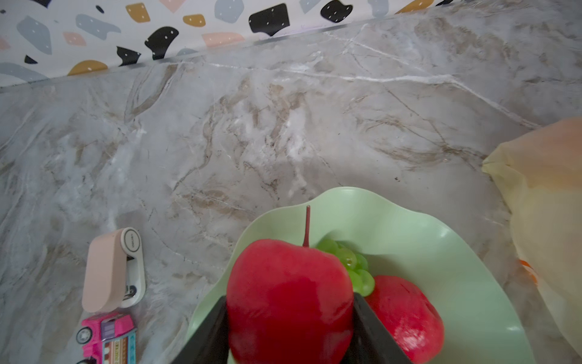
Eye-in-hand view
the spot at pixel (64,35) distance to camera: 23.9 cm
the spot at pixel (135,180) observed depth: 22.5 cm
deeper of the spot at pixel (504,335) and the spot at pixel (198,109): the spot at pixel (198,109)
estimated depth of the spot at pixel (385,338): 6.7 cm
